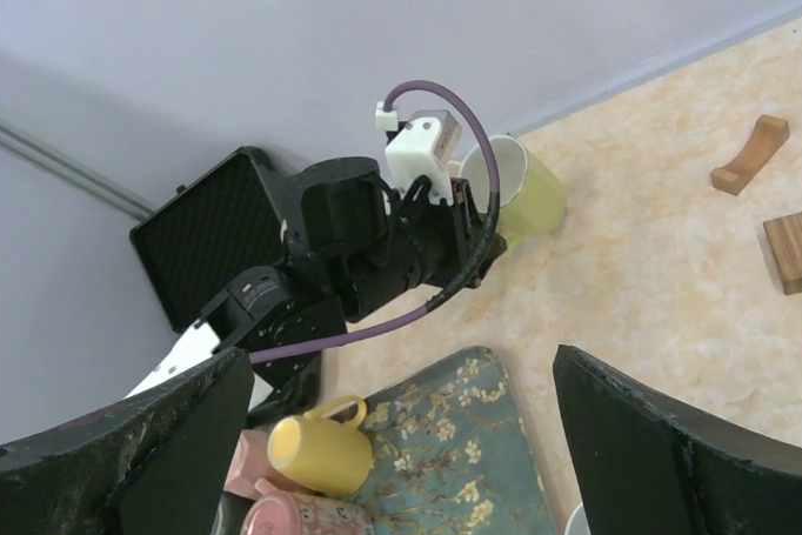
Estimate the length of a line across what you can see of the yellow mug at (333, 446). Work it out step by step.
Actual size ≈ 11.9 cm
Edge pixels: (268, 456), (370, 442)
Size in pixels = √((370 − 268)² + (456 − 442)²) = 103 px
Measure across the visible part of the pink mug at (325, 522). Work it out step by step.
Actual size ≈ 13.4 cm
Edge pixels: (244, 522), (372, 522)
Size in pixels = 372 − 244 = 128 px
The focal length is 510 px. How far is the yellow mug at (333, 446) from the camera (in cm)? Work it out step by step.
Depth = focal length × actual size / size in pixels = 510 × 11.9 / 103 = 58.9 cm
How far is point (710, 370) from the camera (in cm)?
43.9
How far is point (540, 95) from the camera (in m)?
0.684
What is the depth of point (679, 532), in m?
0.081
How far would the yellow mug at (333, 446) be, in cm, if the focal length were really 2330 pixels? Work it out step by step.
Depth = focal length × actual size / size in pixels = 2330 × 11.9 / 103 = 269.2 cm
